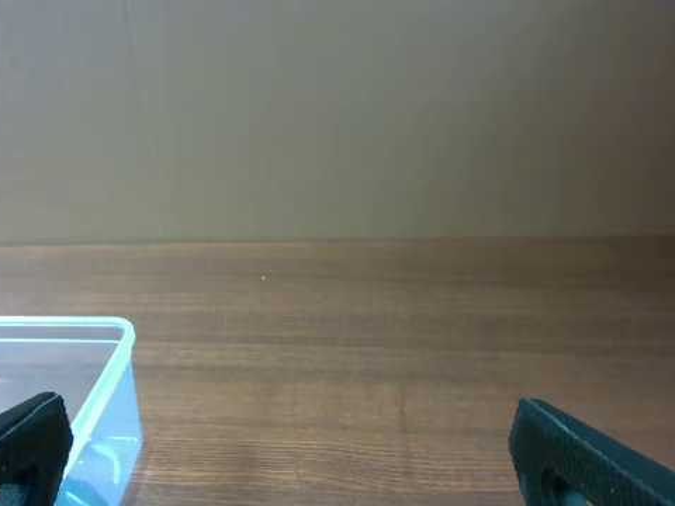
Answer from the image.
Q: Which object, the point at (152,316) or the point at (620,59), has more distance to the camera?
A: the point at (620,59)
Q: what is distance of the point at (123,286) to the camera
A: 51.3 centimeters
Q: Out of the point at (657,207) and the point at (242,70), which one is the farther away?
A: the point at (657,207)
